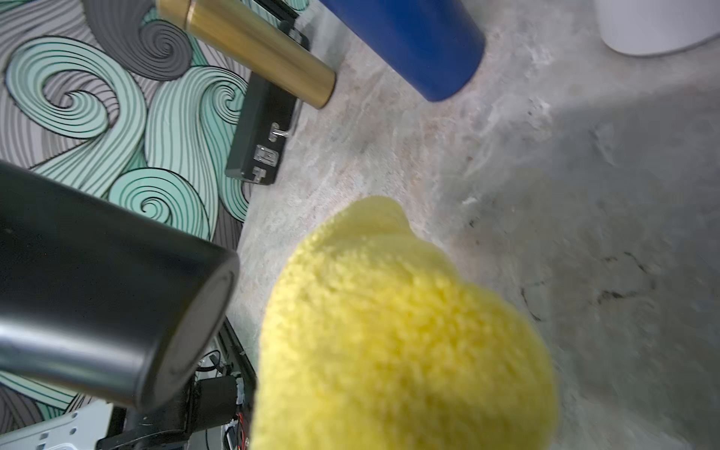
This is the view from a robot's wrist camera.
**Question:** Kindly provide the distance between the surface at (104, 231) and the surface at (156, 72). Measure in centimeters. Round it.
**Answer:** 66

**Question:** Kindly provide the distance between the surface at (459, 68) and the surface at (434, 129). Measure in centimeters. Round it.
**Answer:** 5

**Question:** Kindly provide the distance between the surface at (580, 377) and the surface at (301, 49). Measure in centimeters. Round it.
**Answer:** 45

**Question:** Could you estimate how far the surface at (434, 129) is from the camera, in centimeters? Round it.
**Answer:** 24

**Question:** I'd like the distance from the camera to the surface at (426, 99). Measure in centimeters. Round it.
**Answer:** 24

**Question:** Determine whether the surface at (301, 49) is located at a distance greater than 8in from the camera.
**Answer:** Yes

